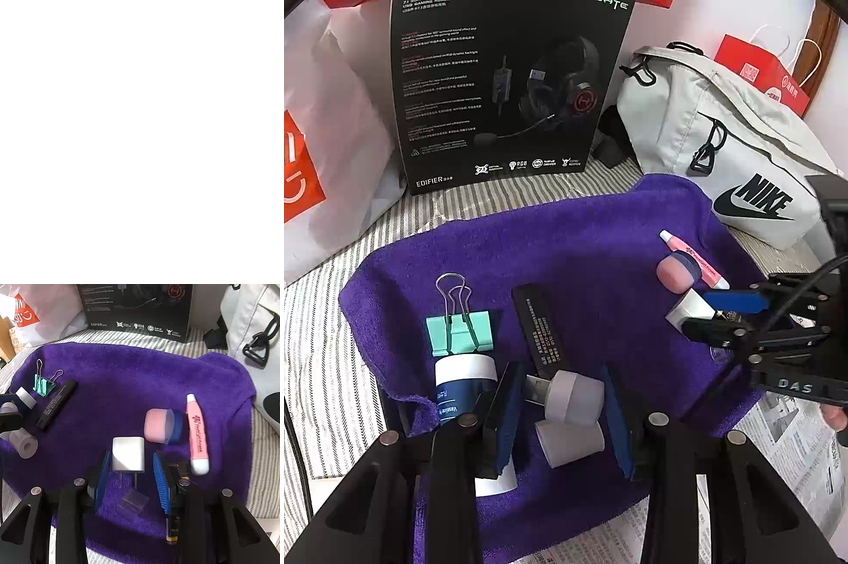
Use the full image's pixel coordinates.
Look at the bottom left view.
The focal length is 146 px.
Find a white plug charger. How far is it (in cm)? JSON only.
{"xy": [128, 454], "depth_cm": 11.4}
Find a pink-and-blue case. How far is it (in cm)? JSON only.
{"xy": [162, 428], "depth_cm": 12.9}
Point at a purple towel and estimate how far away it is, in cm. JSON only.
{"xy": [119, 379], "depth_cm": 18.5}
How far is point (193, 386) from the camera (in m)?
0.160
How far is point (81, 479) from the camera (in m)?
0.078
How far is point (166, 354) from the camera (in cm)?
15.8
